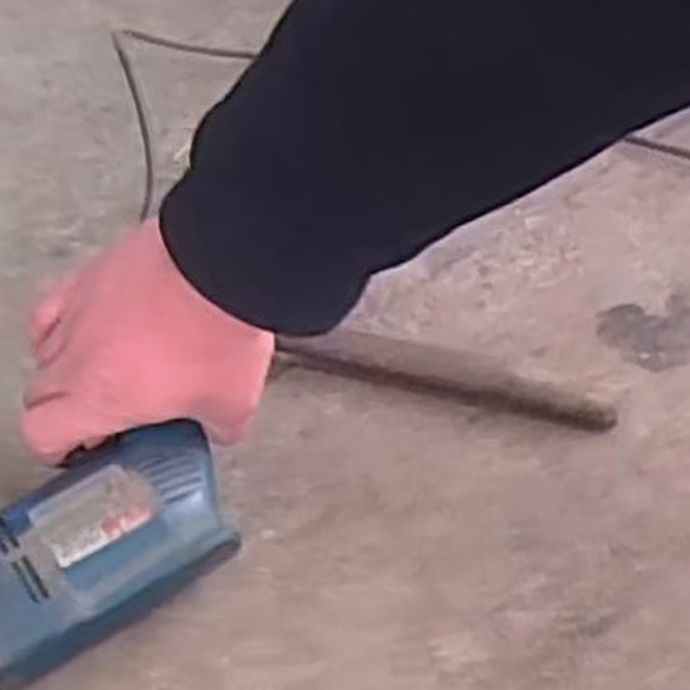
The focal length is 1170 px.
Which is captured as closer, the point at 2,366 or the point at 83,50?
the point at 2,366

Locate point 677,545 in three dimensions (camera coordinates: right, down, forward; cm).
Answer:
(17.5, 10.6, 61.7)

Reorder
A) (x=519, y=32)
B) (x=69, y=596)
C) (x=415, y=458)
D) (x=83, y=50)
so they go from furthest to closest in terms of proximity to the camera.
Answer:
(x=83, y=50) → (x=415, y=458) → (x=69, y=596) → (x=519, y=32)

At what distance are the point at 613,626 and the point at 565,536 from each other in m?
0.059

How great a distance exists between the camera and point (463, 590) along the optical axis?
0.599 metres

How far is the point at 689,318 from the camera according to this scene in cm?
74.9

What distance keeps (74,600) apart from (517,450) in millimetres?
265

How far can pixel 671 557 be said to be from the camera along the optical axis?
0.611 m

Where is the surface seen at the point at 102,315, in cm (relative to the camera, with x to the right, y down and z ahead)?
(-11.8, -1.4, 56.7)

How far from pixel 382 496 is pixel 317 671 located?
0.112 metres

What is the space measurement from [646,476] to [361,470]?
0.159 meters

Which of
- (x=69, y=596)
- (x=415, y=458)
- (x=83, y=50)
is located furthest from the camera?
(x=83, y=50)

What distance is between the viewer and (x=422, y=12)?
1.137 ft

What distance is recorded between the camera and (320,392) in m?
0.696

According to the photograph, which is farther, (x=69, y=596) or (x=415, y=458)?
(x=415, y=458)

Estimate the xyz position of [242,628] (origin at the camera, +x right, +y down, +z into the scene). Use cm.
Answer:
(-5.2, 14.4, 58.6)

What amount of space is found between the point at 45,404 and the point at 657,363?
368 mm

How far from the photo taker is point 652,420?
0.681m

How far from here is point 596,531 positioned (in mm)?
627

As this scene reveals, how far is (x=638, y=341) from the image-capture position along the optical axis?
73.5cm

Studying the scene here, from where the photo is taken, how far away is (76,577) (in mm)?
541

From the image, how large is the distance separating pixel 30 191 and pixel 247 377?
341mm

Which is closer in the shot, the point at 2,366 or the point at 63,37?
the point at 2,366
